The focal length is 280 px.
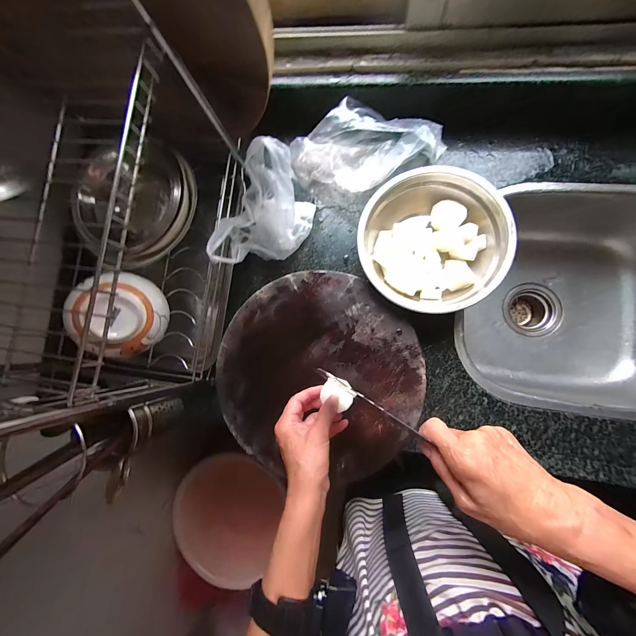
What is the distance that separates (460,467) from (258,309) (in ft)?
1.082

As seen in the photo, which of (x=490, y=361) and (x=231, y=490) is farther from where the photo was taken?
(x=231, y=490)

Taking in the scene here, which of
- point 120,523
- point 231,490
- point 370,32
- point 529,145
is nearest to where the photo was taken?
point 370,32

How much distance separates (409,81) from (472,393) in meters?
0.481

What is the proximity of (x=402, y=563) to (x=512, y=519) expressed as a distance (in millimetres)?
155

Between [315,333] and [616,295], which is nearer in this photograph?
[315,333]

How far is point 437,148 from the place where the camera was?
430 millimetres

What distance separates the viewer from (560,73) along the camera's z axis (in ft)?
1.262

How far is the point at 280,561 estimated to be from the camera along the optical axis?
0.907ft

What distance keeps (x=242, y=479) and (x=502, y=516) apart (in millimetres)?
904

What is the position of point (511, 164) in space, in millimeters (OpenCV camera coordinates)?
(315, -250, 453)

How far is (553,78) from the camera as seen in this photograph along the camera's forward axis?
1.271 ft

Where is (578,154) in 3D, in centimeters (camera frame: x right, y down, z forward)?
(41.5, -26.0, 44.4)

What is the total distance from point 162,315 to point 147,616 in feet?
3.169

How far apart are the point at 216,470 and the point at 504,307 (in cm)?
95.0

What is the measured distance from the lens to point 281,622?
10.25 inches

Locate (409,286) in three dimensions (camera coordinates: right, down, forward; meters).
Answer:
(0.142, -0.049, 0.433)

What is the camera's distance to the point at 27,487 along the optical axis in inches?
10.35

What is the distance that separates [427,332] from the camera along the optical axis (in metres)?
0.444

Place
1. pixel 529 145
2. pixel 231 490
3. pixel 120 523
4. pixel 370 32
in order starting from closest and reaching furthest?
pixel 370 32 → pixel 529 145 → pixel 120 523 → pixel 231 490

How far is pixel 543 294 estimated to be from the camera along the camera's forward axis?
59.0cm

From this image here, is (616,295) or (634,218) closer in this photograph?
(634,218)

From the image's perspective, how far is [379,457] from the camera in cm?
39.4
